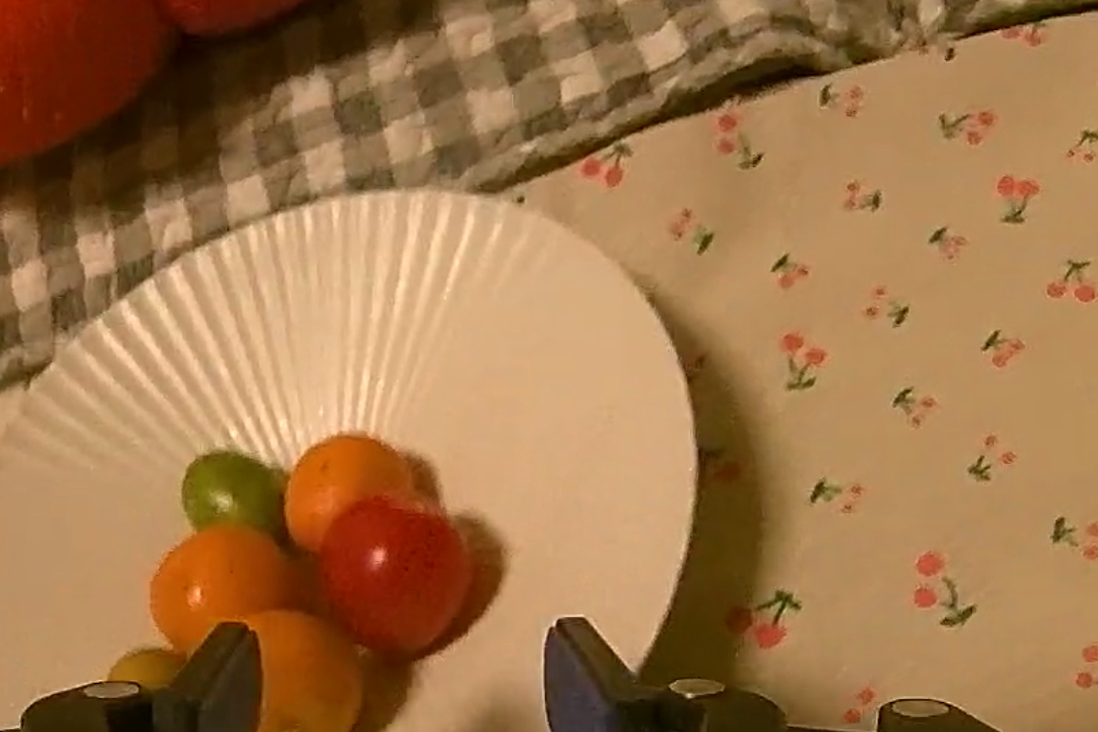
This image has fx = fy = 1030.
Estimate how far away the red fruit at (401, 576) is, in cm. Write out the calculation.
Physical size ≈ 3.6 cm
Endpoints: (340, 515), (450, 626)
Apparent size = √((450 − 340)² + (626 − 515)²) = 156 px
Distance = focal length × physical size ÷ apparent size = 1030 × 3.6 ÷ 156 = 23.8 cm
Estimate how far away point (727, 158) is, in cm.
30.0
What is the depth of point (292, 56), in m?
0.369
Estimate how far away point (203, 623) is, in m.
0.237
